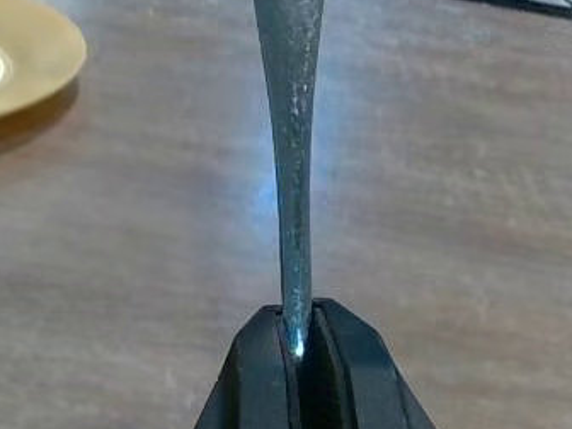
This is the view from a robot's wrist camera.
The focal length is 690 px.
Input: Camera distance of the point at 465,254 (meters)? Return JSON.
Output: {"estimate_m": 0.266}
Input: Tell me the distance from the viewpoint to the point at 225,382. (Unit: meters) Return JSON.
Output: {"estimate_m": 0.083}
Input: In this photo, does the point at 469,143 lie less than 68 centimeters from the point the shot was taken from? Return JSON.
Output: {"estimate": true}
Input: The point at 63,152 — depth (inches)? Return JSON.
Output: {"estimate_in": 10.6}
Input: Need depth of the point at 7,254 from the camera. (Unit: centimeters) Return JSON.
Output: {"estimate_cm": 21.0}
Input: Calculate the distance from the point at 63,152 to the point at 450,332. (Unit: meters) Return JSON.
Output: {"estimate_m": 0.160}
